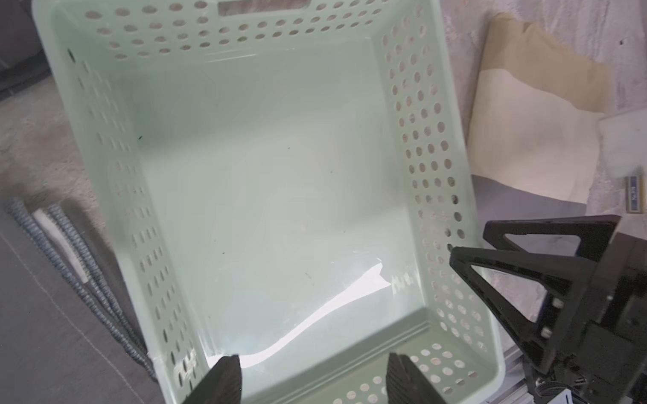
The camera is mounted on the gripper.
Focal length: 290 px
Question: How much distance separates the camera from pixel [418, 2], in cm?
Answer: 22.6 cm

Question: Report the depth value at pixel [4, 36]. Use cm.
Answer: 17.5 cm

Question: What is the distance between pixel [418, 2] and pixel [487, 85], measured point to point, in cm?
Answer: 16.1 cm

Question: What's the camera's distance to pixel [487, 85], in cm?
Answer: 33.5 cm

